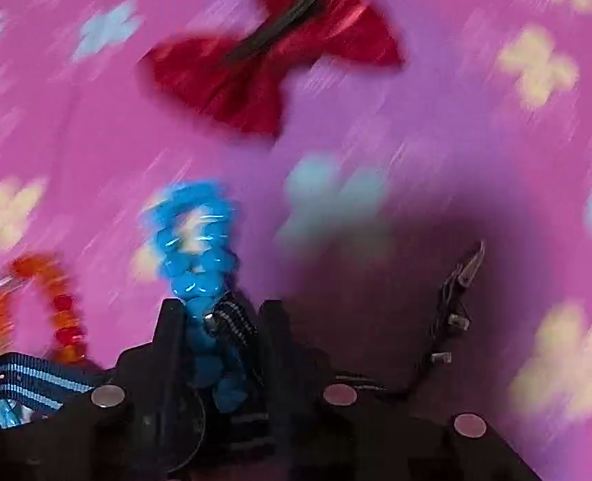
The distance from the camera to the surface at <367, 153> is 5.8 inches.
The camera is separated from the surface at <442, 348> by 4.9 inches.
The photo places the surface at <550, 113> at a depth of 5.7 inches.
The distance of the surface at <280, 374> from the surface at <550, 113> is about 5.6 inches.
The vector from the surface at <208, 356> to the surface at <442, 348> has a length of 2.7 inches.
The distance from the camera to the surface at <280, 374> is 3.4 inches.
